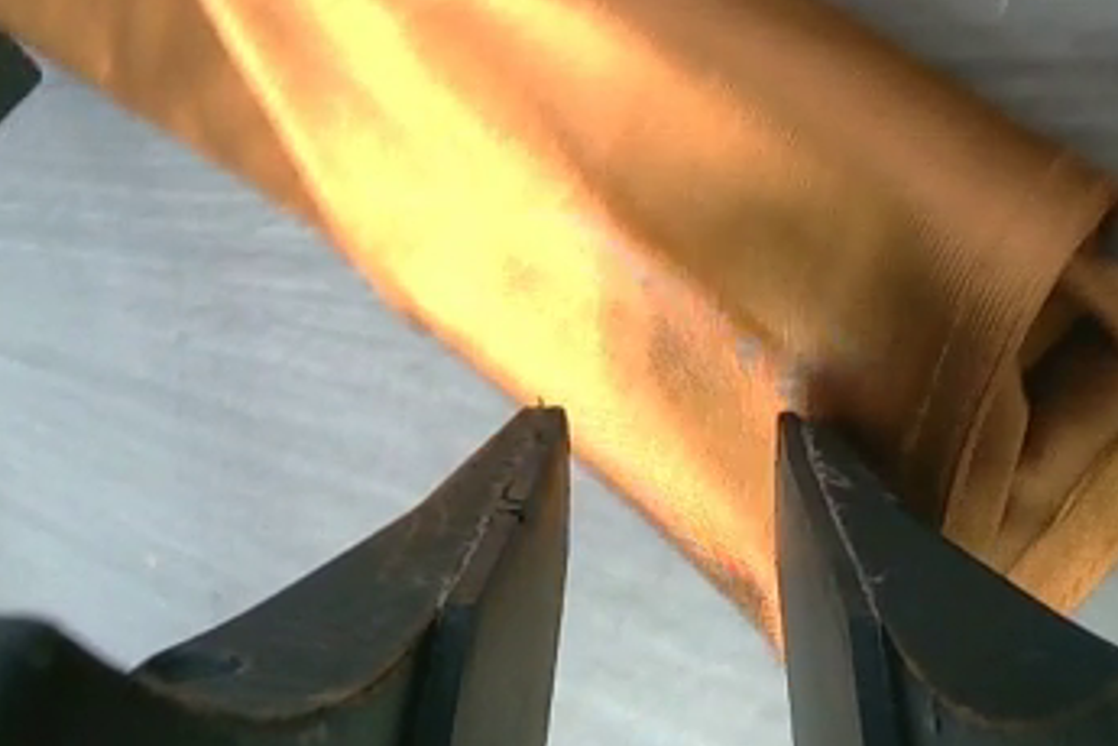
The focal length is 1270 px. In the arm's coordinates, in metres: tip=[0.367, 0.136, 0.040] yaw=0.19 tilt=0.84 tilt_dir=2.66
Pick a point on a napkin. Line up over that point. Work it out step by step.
Napkin: at (523, 131)
Where the gripper would land: (718, 414)
Error right in the picture ≈ -0.030 m
Error up in the picture ≈ 0.031 m
Picture right, in the arm's axes = (cos(yaw), sin(yaw)) = (cos(0.19), sin(0.19)) = (0.982, 0.189)
Picture up, in the arm's axes = (-sin(yaw), cos(yaw)) = (-0.189, 0.982)
Move = error right * picture right + error up * picture up = -0.030 * (0.982, 0.189) + 0.031 * (-0.189, 0.982) = (-0.035, 0.025) m
Goal = tip + move = (0.367, 0.136) + (-0.035, 0.025) = (0.332, 0.161) m
Distance to move = sqrt((-0.035)^2 + 0.025^2) = 0.043 m
Lined up to begin with (within 0.02 m)? 0.043 >= 0.02, so no
